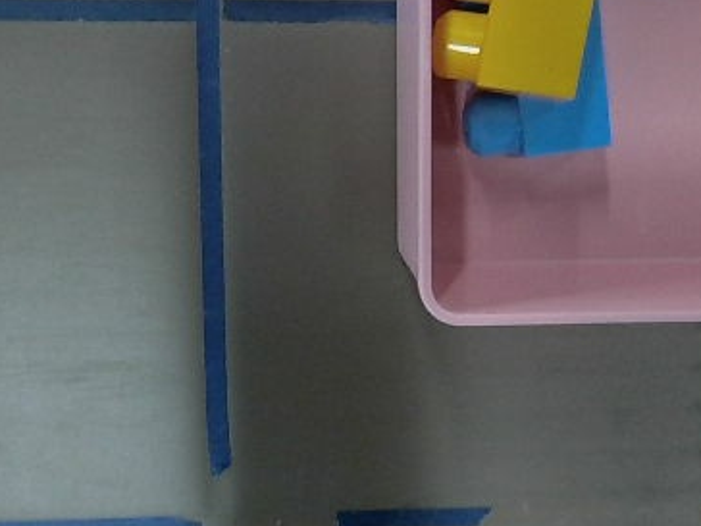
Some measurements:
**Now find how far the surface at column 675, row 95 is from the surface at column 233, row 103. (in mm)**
205

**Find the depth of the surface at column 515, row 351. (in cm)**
42.9

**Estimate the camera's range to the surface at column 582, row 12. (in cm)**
34.9

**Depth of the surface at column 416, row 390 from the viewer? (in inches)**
16.8

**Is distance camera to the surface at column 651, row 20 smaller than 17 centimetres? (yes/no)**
No

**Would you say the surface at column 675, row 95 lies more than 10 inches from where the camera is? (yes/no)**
Yes

